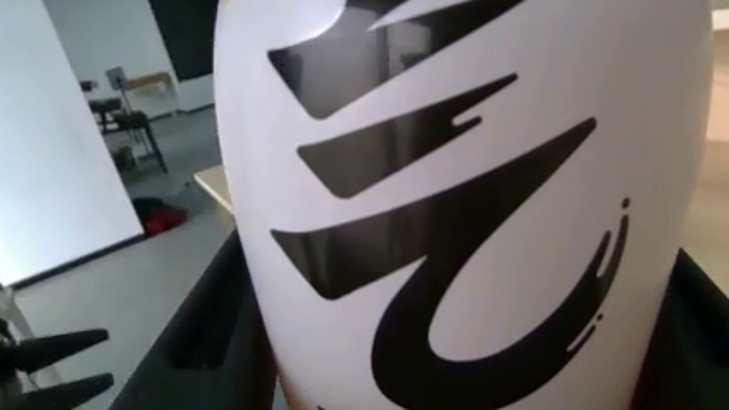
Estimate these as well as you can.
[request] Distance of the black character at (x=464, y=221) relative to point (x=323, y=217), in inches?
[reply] 0.6 inches
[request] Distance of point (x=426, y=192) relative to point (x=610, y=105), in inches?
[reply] 0.9 inches
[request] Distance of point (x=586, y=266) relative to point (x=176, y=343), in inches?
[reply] 2.3 inches
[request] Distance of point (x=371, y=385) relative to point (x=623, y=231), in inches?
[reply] 1.5 inches
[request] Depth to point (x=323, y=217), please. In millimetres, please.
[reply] 67 millimetres
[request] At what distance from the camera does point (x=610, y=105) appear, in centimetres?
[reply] 5.9 centimetres
